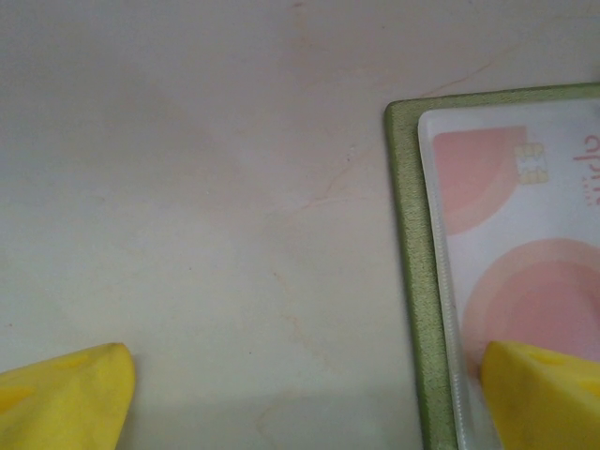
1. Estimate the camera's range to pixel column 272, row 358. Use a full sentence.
The range from the camera to pixel column 272, row 358 is 10.0 centimetres.
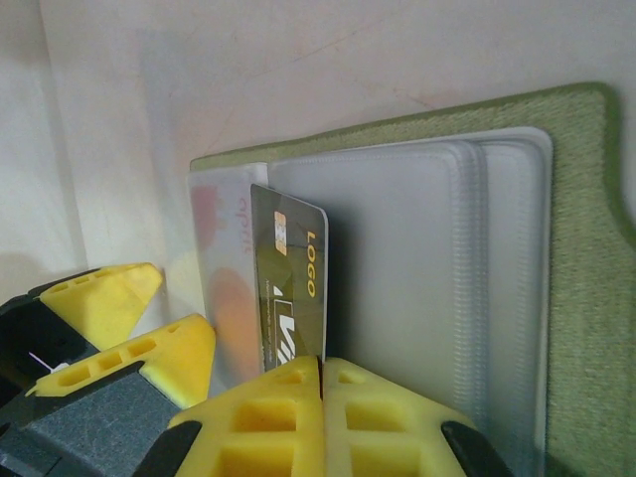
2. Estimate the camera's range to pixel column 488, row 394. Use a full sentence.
The range from the camera to pixel column 488, row 394 is 7.6 centimetres.
